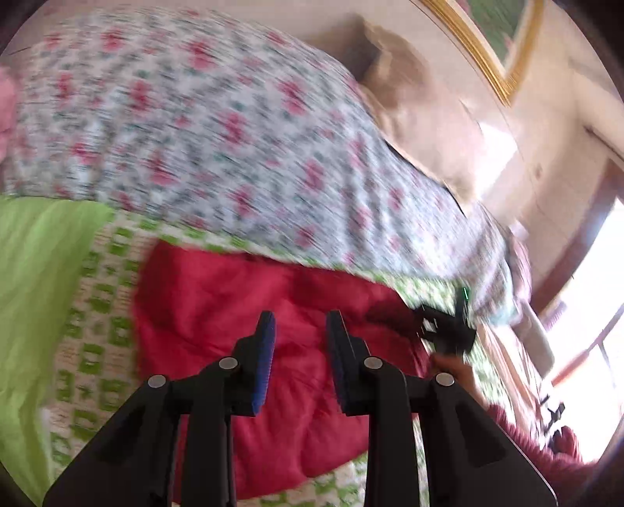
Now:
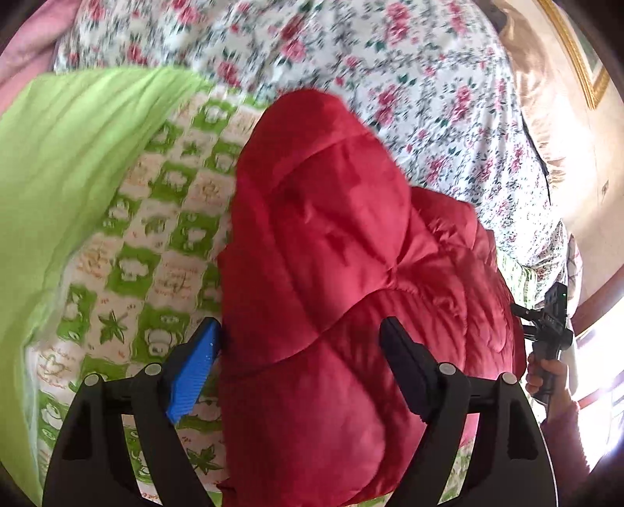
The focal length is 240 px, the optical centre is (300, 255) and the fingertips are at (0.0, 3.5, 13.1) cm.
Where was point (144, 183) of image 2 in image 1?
[86, 300]
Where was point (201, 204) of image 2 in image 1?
[121, 311]
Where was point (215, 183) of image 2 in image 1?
[128, 295]
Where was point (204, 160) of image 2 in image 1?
[119, 278]
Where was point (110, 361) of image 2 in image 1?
[88, 410]
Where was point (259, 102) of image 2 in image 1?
[150, 222]
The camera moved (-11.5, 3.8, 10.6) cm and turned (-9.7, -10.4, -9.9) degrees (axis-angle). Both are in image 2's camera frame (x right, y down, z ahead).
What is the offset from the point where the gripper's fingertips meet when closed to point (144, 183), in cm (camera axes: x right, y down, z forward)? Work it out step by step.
In image 1: (86, 300)
Lens distortion: too large to triangulate
Estimated depth ≈ 18.4 cm
Right of the camera ≈ -14.7 cm
Down from the camera ≈ -6.7 cm
Offset = (right, down, depth) - fingertips = (-14.7, -6.7, 18.4) - (0.0, 3.5, 13.1) = (-14.7, -10.2, 5.3) cm
Is that point where the fingertips would close? no
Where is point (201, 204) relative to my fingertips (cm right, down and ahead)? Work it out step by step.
In image 1: (121, 311)
Lens distortion: too large to triangulate
Estimated depth ≈ 20.8 cm
Right of the camera ≈ -9.3 cm
Down from the camera ≈ -4.7 cm
Offset = (right, down, depth) - fingertips = (-9.3, -4.7, 20.8) - (0.0, 3.5, 13.1) = (-9.3, -8.2, 7.7) cm
Is that point where the fingertips would close? no
